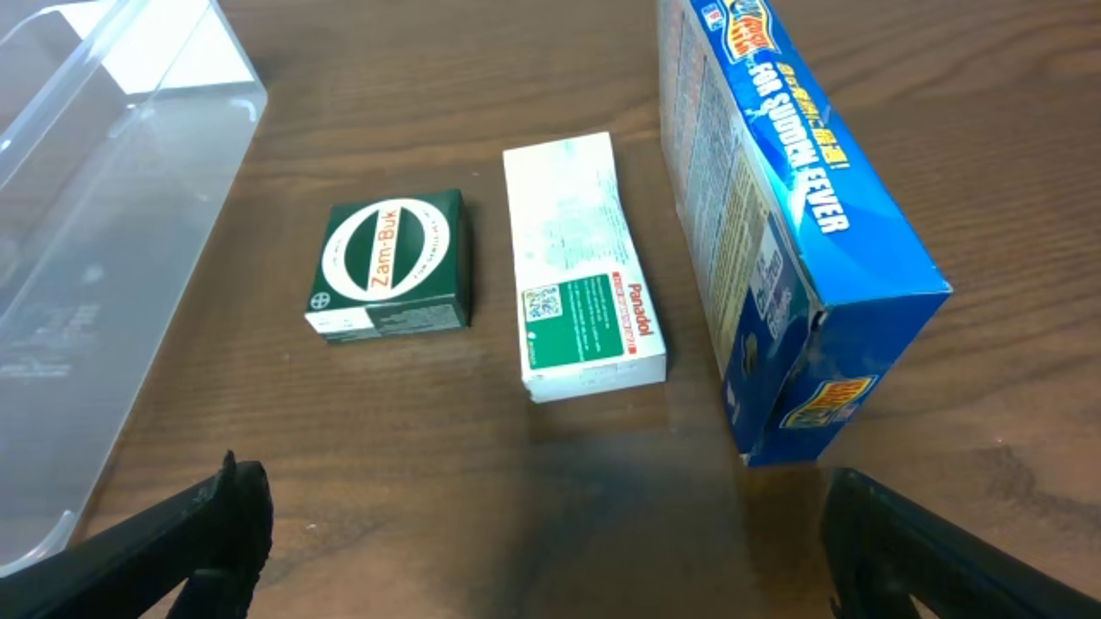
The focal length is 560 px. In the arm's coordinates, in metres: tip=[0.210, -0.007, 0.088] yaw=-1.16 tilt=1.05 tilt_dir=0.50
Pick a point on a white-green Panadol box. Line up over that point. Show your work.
White-green Panadol box: at (590, 332)
Spot straight below the gripper: (592, 599)
Gap right in the image ≈ 0.004 m
Gap up in the image ≈ 0.082 m
Image right, in the arm's axes = (cos(yaw), sin(yaw)) = (cos(-1.16), sin(-1.16)) = (0.399, -0.917)
Image up, in the arm's axes = (-sin(yaw), cos(yaw)) = (0.917, 0.399)
Move = gap right × image right + gap up × image up = 0.004 × (0.399, -0.917) + 0.082 × (0.917, 0.399) = (0.077, 0.029) m
New position = tip + move = (0.210, -0.007) + (0.077, 0.029) = (0.287, 0.022) m
Length of the move = √(0.077² + 0.029²) = 0.082 m
Lined up already (within 0.02 m)? 0.082 ≥ 0.02, so no
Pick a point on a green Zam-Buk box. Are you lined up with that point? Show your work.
Green Zam-Buk box: at (391, 281)
Spot straight below the gripper: (592, 599)
Gap right in the image ≈ -0.075 m
Gap up in the image ≈ 0.112 m
Image right, in the arm's axes = (cos(yaw), sin(yaw)) = (cos(-1.16), sin(-1.16)) = (0.399, -0.917)
Image up, in the arm's axes = (-sin(yaw), cos(yaw)) = (0.917, 0.399)
Move = gap right × image right + gap up × image up = -0.075 × (0.399, -0.917) + 0.112 × (0.917, 0.399) = (0.073, 0.113) m
New position = tip + move = (0.210, -0.007) + (0.073, 0.113) = (0.283, 0.106) m
Length of the move = √(0.073² + 0.113²) = 0.135 m
Lined up (within 0.02 m)? 0.135 ≥ 0.02, so no
